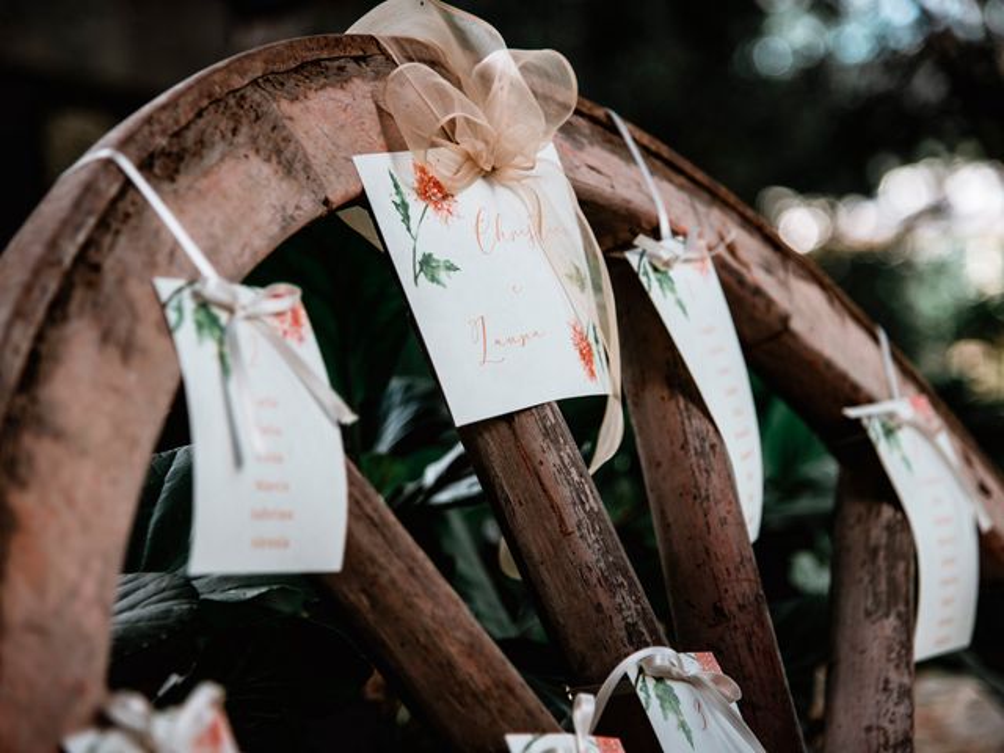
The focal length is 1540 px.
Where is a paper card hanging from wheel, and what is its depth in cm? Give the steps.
Location: (488, 286)
Opposite edges: (403, 154), (560, 399)
Apparent span = √((560 − 403)² + (399 − 154)²) = 291 px
Physical span ≈ 16.0 cm
Depth = focal length × physical span / apparent span = 1540 × 16.0 / 291 = 84.7 cm
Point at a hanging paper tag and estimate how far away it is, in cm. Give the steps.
Location: (267, 451)
Opposite edges: (192, 284), (289, 570)
Apparent span = √((289 − 192)² + (570 − 284)²) = 302 px
Physical span ≈ 13.6 cm
Depth = focal length × physical span / apparent span = 1540 × 13.6 / 302 = 69.4 cm
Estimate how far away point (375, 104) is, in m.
0.841
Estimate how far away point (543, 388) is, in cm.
85.1
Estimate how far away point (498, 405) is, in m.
0.828
